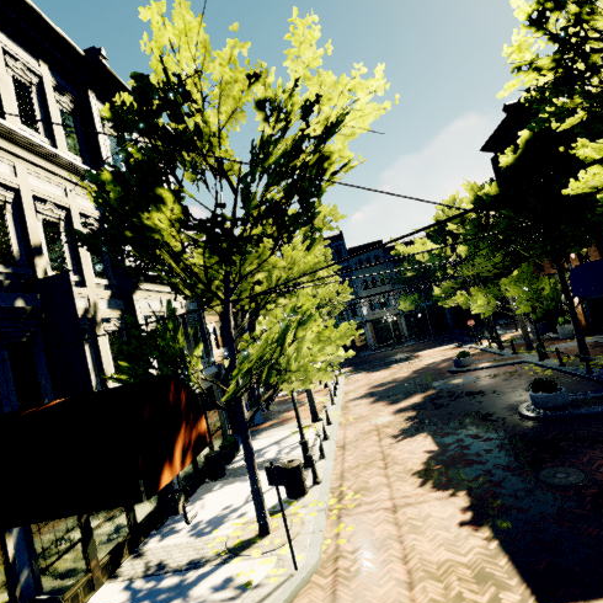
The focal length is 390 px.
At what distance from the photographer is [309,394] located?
18.1m

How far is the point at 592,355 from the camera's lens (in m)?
18.4

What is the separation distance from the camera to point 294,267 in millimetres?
10236

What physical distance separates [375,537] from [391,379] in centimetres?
1734

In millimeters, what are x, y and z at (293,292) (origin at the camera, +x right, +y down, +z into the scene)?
(-343, -393, 16654)

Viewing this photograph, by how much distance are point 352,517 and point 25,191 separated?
1067 centimetres

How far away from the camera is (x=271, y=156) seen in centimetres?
807

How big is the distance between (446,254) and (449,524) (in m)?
24.8

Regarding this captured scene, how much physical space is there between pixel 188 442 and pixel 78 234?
5.06m

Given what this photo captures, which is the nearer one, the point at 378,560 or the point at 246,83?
the point at 378,560

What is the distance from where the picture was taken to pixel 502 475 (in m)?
9.44

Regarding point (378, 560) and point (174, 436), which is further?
point (378, 560)

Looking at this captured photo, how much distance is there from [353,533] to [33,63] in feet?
46.5

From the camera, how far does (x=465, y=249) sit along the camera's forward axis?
24.2 m

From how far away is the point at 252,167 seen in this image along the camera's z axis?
25.9 ft

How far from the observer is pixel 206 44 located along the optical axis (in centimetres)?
799

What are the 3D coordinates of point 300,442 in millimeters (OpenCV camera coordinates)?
(-23, 4543, 12690)

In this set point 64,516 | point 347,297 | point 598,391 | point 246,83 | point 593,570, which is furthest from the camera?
point 347,297

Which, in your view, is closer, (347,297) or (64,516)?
(64,516)

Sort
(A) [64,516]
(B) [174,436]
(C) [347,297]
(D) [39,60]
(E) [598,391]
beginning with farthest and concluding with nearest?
(C) [347,297] → (E) [598,391] → (D) [39,60] → (B) [174,436] → (A) [64,516]

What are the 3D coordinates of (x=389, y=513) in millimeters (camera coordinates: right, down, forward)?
(1991, 4808, 8934)

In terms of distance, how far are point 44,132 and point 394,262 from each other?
39958mm

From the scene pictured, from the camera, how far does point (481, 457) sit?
10715mm
